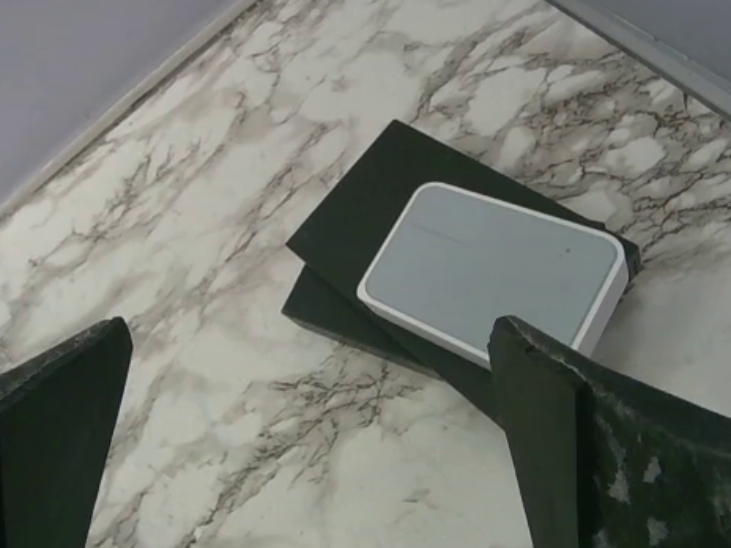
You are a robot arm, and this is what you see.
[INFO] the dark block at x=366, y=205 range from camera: 0.345m
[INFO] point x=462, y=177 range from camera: 0.325m
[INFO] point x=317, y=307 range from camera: 0.362m
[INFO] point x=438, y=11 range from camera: 0.461m
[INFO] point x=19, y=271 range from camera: 0.547m
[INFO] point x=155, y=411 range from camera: 0.411m
